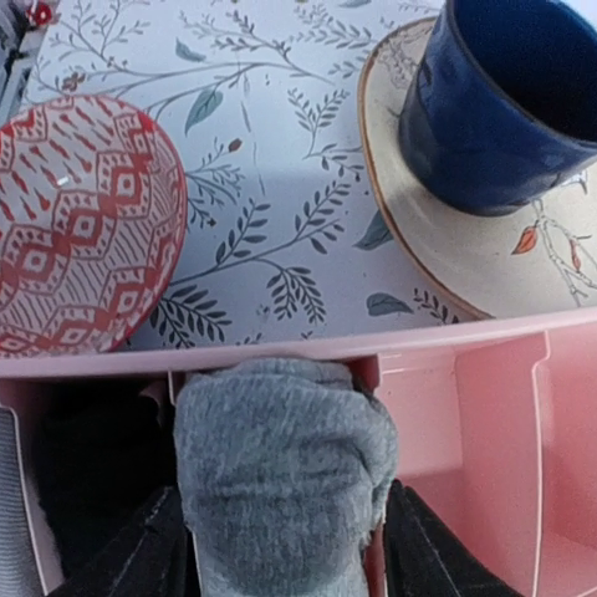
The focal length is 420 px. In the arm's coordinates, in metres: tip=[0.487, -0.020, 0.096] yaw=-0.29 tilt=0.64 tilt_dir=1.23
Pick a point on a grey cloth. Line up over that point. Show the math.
Grey cloth: at (289, 453)
Spot straight below the gripper: (285, 507)
Gap right in the image: about 0.001 m
Gap up in the image: about 0.014 m
Image right, in the arm's axes = (cos(yaw), sin(yaw)) = (cos(-0.29), sin(-0.29)) = (0.958, -0.286)
Image up, in the arm's axes = (-sin(yaw), cos(yaw)) = (0.286, 0.958)
Move = gap right * image right + gap up * image up = 0.001 * (0.958, -0.286) + 0.014 * (0.286, 0.958) = (0.005, 0.013) m
New position = tip + move = (0.487, -0.020) + (0.005, 0.013) = (0.492, -0.007) m
Length of the move = sqrt(0.005^2 + 0.013^2) = 0.014 m
Lined up before the move (within 0.02 m)? 0.014 < 0.02, so yes
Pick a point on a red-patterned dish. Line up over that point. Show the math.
Red-patterned dish: at (61, 233)
Spot straight below the gripper: (285, 507)
Gap right in the image: about -0.108 m
Gap up in the image: about 0.098 m
Image right, in the arm's axes = (cos(yaw), sin(yaw)) = (cos(-0.29), sin(-0.29)) = (0.958, -0.286)
Image up, in the arm's axes = (-sin(yaw), cos(yaw)) = (0.286, 0.958)
Move = gap right * image right + gap up * image up = -0.108 * (0.958, -0.286) + 0.098 * (0.286, 0.958) = (-0.075, 0.125) m
New position = tip + move = (0.487, -0.020) + (-0.075, 0.125) = (0.412, 0.105) m
Length of the move = sqrt((-0.075)^2 + 0.125^2) = 0.146 m
Lined up before the move (within 0.02 m)? 0.146 >= 0.02, so no
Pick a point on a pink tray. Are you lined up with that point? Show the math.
Pink tray: at (534, 419)
Spot straight below the gripper: (285, 507)
Gap right in the image: about 0.088 m
Gap up in the image: about 0.013 m
Image right, in the arm's axes = (cos(yaw), sin(yaw)) = (cos(-0.29), sin(-0.29)) = (0.958, -0.286)
Image up, in the arm's axes = (-sin(yaw), cos(yaw)) = (0.286, 0.958)
Move = gap right * image right + gap up * image up = 0.088 * (0.958, -0.286) + 0.013 * (0.286, 0.958) = (0.088, -0.013) m
New position = tip + move = (0.487, -0.020) + (0.088, -0.013) = (0.575, -0.033) m
Length of the move = sqrt(0.088^2 + (-0.013)^2) = 0.089 m
Lined up (within 0.02 m)? 0.089 >= 0.02, so no
